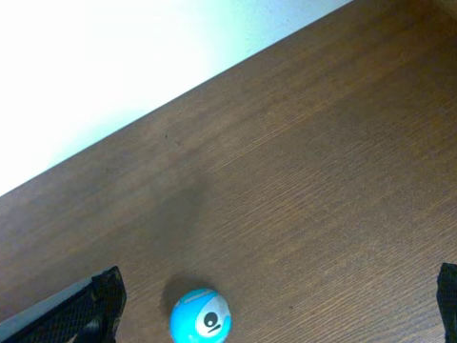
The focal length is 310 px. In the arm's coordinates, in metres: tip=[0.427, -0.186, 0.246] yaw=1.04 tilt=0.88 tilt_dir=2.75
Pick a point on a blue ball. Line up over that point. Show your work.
Blue ball: at (199, 319)
Going straight down, the gripper lands at: (312, 305)
Gap right in the picture ≈ -0.100 m
Gap up in the picture ≈ -0.013 m
Picture right, in the arm's axes = (cos(yaw), sin(yaw)) = (cos(1.04), sin(1.04)) = (0.506, 0.862)
Picture up, in the arm's axes = (-sin(yaw), cos(yaw)) = (-0.862, 0.506)
Move = gap right × picture right + gap up × picture up = -0.100 × (0.506, 0.862) + (-0.013) × (-0.862, 0.506) = (-0.039, -0.093) m
Target = tip + move = (0.427, -0.186) + (-0.039, -0.093) = (0.388, -0.279) m
Distance to move = √((-0.039)² + (-0.093)²) = 0.101 m
Lined up before the move (within 0.02 m)? 0.101 ≥ 0.02, so no
